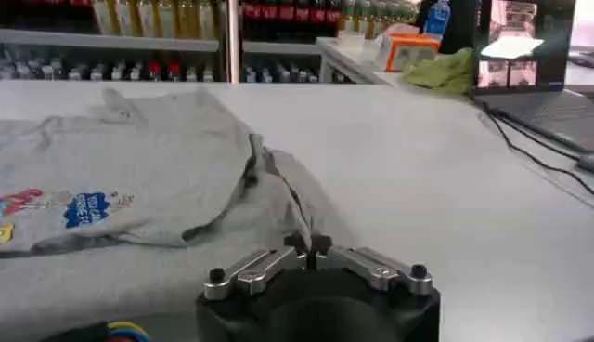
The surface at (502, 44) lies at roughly 708 millimetres from the camera.
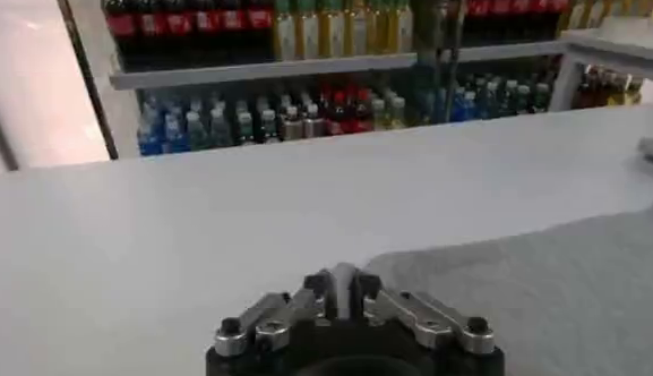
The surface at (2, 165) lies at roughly 1582 millimetres from the camera.
